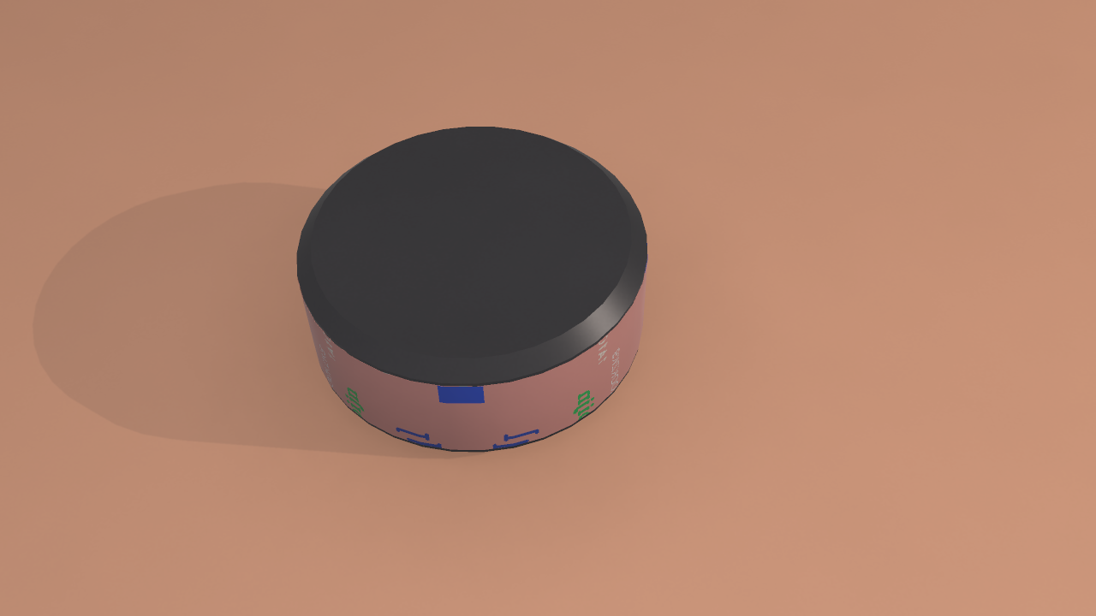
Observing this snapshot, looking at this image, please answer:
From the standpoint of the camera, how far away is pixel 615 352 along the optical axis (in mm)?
284

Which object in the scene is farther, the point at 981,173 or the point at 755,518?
the point at 981,173

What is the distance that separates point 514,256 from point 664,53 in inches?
5.28

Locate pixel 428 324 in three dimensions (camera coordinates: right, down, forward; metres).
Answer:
(-0.027, 0.004, 0.272)

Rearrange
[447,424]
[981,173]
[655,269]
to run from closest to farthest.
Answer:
[447,424] < [655,269] < [981,173]

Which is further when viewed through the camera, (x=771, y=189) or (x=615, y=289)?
(x=771, y=189)

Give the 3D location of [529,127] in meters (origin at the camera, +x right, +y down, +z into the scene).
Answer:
(-0.006, -0.055, 0.368)

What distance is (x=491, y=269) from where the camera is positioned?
282 mm

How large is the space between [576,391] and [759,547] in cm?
5.4

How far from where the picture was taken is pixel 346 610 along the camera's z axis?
0.27m

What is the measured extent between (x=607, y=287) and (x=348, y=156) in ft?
0.38

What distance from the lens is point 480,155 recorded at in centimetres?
30.8

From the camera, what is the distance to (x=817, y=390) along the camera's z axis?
0.990 ft

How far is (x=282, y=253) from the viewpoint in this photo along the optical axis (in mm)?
335

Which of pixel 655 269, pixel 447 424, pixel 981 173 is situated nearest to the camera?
pixel 447 424

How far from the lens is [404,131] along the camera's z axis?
367mm

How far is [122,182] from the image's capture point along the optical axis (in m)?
0.35

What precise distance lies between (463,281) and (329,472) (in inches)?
2.23

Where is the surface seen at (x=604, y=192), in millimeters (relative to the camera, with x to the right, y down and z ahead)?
(14, -28, 299)

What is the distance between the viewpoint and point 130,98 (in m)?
0.38

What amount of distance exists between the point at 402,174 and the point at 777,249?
10.6 centimetres

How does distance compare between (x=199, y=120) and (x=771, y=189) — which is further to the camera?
(x=199, y=120)

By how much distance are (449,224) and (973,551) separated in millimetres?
143
